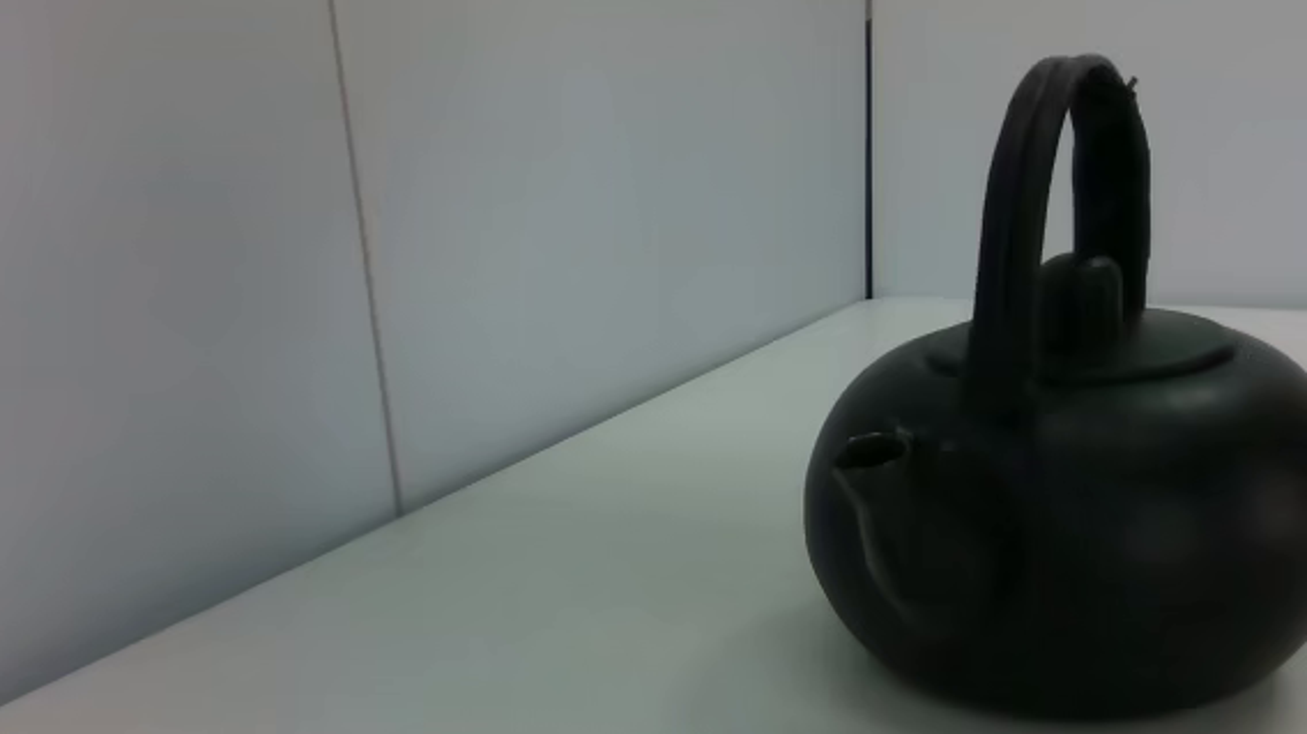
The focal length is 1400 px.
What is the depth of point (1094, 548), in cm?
31.6
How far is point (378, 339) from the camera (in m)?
0.54
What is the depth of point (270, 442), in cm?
50.2
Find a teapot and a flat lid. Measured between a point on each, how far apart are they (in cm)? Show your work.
Teapot: at (1066, 548), depth ≈ 31.7 cm
Flat lid: at (1121, 341), depth ≈ 34.1 cm
Difference in the image plane ≈ 5.4 cm
Depth difference = 34.1 − 31.7 = 2.4 cm
Total distance = √(difference in the image plane² + depth difference²) = √(5.4² + 2.4²) = 5.9 cm
